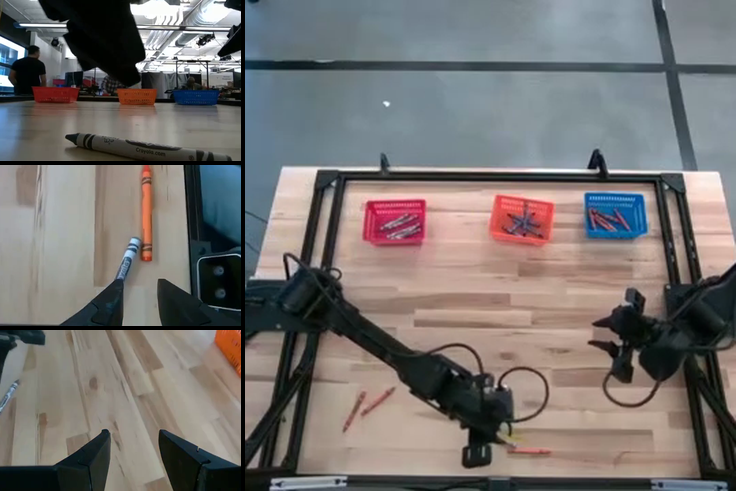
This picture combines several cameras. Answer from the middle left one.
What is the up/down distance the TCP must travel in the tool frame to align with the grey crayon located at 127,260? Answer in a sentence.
Shift 1 millimeter up to line up.

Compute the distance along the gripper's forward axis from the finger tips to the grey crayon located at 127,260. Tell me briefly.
43 millimeters or so.

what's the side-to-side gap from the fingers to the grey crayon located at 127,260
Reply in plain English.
9 millimeters to the left to line up with the grey crayon located at 127,260.

